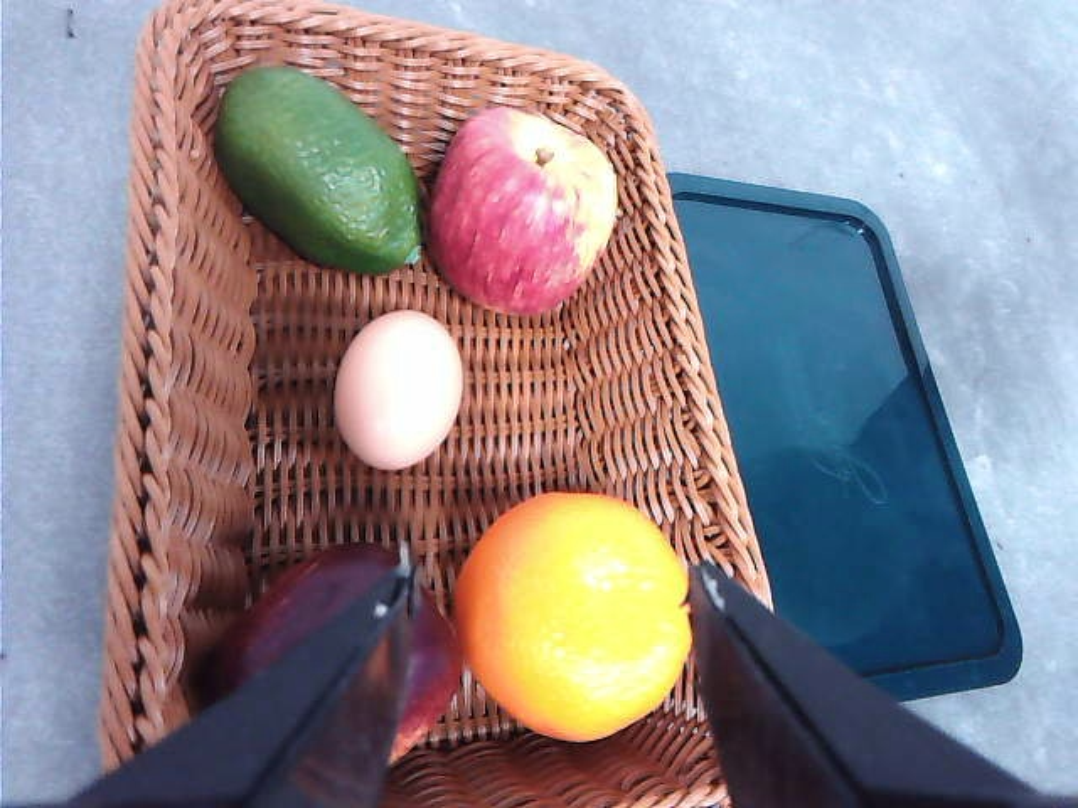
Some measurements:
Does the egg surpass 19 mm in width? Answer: yes
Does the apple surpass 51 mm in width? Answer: yes
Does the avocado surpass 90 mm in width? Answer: no
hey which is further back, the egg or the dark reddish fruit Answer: the egg
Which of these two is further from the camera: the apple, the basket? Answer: the apple
